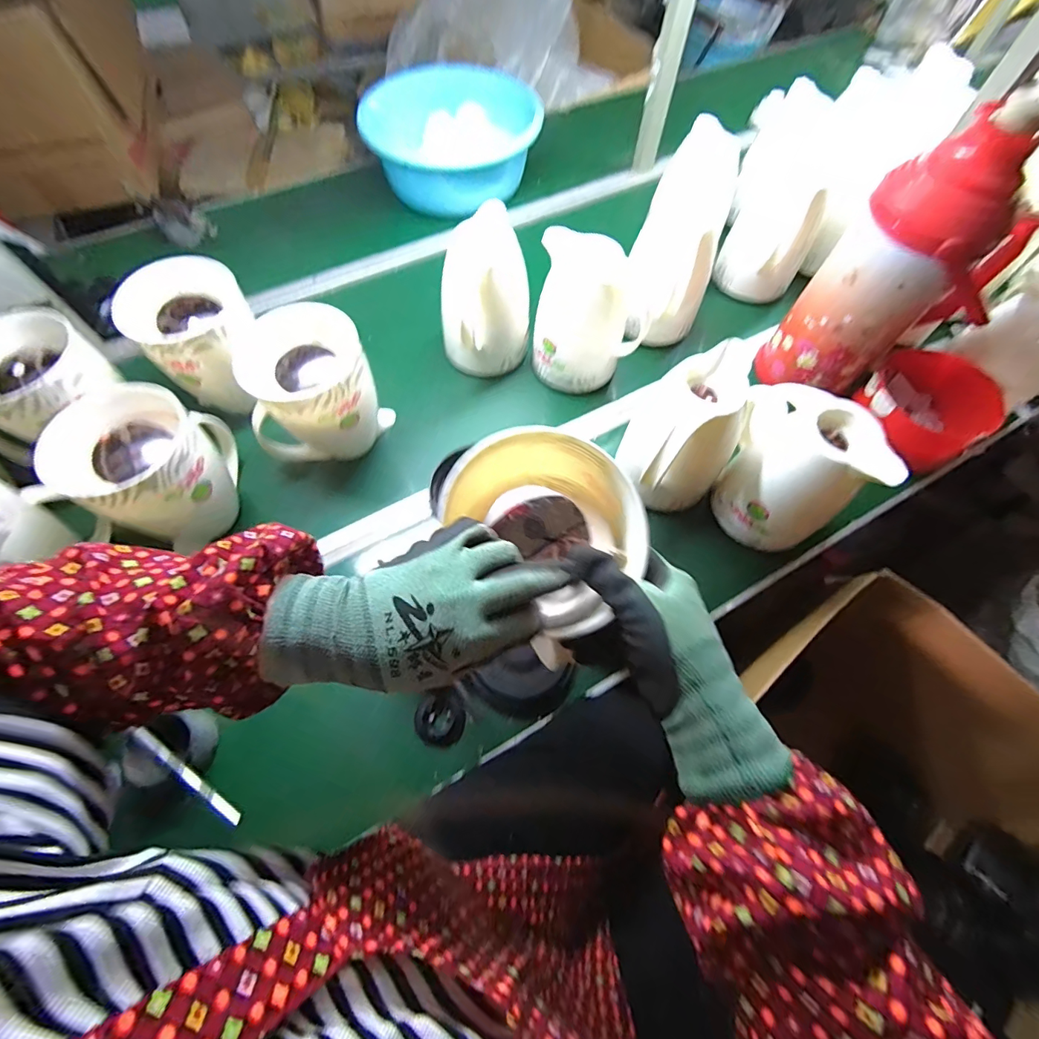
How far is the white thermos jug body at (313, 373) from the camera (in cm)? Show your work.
Edges: (277, 307), (347, 460)
Physical size: about 22.3 cm
Apparent size = sqrt((347 - 277)^2 + (460 - 307)^2) = 168 px
Focal length: about 450 px
Distance = focal length * physical size / apparent size = 450 * 22.3 / 168 = 59.7 cm
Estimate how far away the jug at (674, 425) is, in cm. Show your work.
Edges: (745, 342), (639, 494)
Physical size: about 24.6 cm
Apparent size = sqrt((745 - 639)^2 + (494 - 342)^2) = 185 px
Distance = focal length * physical size / apparent size = 450 * 24.6 / 185 = 59.8 cm
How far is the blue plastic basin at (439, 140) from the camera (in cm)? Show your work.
Edges: (356, 124), (543, 124)
Physical size: about 38.2 cm
Apparent size = 543 - 356 = 187 px
Distance = focal length * physical size / apparent size = 450 * 38.2 / 187 = 91.9 cm
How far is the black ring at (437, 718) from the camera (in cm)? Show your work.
Edges: (444, 688), (444, 749)
Physical size: about 7.2 cm
Apparent size = 749 - 688 = 61 px
Distance = focal length * physical size / apparent size = 450 * 7.2 / 61 = 53.1 cm
